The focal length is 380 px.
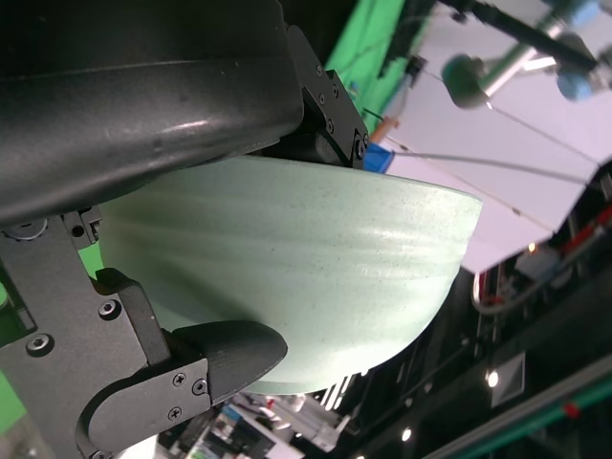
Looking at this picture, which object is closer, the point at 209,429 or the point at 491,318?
the point at 209,429

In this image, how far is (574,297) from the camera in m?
3.425

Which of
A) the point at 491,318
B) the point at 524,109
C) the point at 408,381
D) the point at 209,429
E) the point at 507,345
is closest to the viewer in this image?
the point at 524,109

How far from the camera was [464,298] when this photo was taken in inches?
196.34

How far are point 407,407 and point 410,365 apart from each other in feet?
2.067

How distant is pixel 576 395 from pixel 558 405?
161 millimetres

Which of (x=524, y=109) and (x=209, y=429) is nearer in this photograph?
(x=524, y=109)

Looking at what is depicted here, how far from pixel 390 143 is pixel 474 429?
10.035 ft

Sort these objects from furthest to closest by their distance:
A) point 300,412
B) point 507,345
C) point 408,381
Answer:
point 408,381
point 507,345
point 300,412

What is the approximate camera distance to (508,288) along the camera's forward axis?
449.0 cm

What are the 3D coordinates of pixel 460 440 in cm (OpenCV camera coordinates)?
(146.1, 207.8, 366.7)

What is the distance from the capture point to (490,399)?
147.96 inches

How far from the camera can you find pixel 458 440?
145.59 inches

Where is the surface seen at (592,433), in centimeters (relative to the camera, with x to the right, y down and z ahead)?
(222.1, 161.1, 293.5)

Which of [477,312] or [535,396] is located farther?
[477,312]

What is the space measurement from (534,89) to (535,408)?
8.927ft

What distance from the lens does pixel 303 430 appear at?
261.3cm

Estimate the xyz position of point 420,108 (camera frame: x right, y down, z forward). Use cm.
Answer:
(53.7, -61.6, 187.1)

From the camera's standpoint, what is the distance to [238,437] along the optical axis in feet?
10.343

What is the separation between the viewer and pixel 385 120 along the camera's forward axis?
1.194 metres

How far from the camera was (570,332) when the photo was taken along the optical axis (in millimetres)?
3367

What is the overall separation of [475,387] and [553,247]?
5.964 ft

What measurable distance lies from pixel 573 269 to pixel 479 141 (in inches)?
114.44
